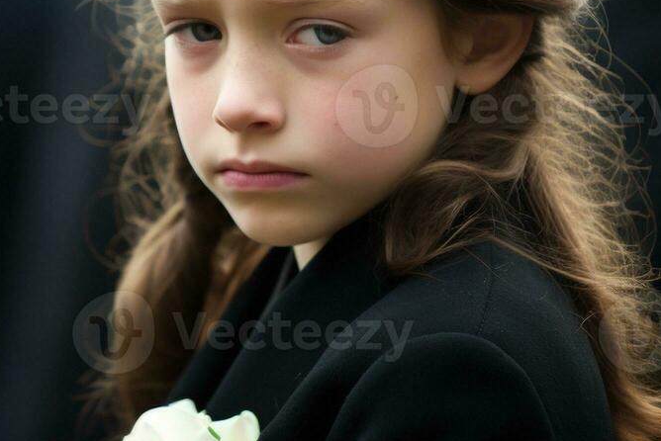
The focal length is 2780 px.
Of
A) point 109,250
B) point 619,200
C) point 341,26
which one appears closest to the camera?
point 341,26

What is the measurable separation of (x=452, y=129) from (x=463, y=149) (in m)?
0.07

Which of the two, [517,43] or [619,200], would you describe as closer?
[517,43]

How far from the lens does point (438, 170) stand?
10.8 ft

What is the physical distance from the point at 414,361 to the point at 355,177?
16.2 inches

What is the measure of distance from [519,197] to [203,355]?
2.11 ft

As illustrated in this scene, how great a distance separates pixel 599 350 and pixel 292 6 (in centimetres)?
66

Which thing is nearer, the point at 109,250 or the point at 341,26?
the point at 341,26

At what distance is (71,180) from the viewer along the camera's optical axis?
5.96 metres

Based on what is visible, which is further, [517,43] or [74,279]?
[74,279]

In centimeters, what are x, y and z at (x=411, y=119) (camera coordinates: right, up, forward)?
(9, 12, 325)

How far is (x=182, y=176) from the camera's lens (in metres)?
4.28

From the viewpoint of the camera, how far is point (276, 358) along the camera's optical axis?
347 centimetres

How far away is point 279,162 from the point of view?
3167 mm

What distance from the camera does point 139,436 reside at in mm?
3263

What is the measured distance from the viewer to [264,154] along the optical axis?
3.18m

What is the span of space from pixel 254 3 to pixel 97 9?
3240 mm

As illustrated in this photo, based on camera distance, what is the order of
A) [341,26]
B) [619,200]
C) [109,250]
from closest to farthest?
[341,26], [619,200], [109,250]

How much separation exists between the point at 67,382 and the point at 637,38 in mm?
1413

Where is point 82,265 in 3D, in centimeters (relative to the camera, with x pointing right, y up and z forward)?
(-52, -9, 577)

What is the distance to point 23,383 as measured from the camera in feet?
19.3

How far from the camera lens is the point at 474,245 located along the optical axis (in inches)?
126

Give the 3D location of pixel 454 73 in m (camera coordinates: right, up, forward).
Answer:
(0.15, 0.18, 3.40)
